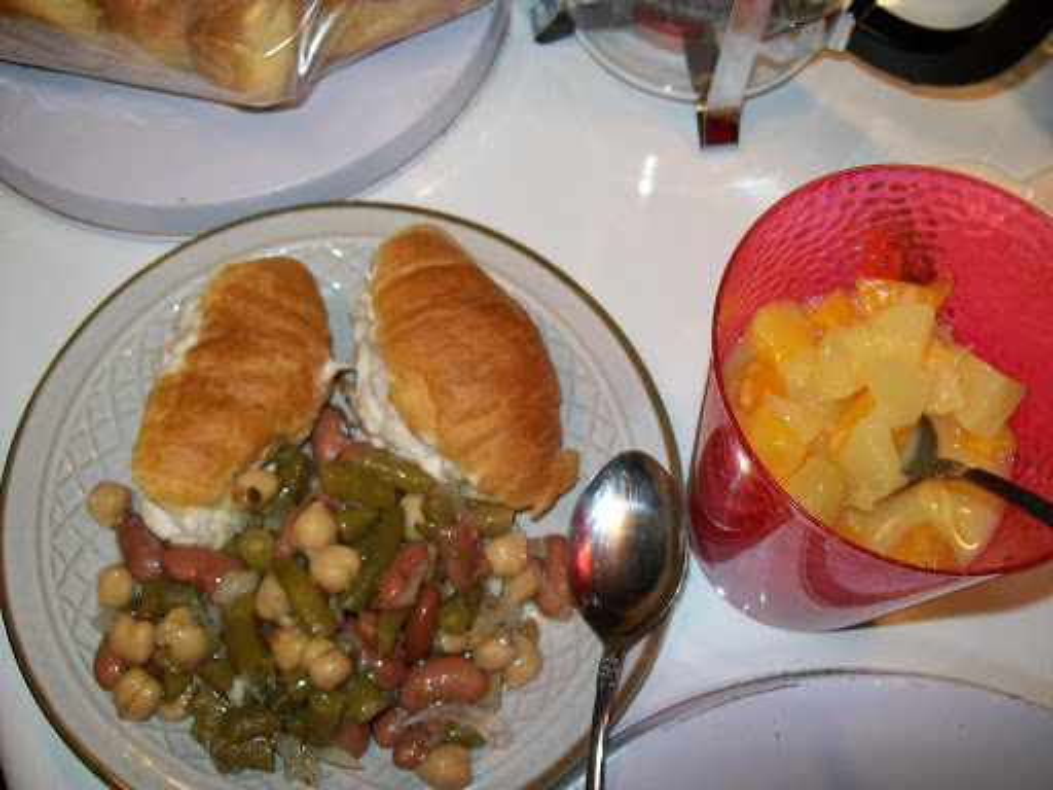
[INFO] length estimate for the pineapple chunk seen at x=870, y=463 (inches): 1
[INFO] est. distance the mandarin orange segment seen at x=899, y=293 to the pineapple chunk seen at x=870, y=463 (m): 0.05
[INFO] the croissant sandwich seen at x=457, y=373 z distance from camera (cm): 40
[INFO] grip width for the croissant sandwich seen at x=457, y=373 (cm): 6
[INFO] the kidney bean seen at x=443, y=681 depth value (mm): 386
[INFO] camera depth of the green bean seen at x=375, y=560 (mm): 400
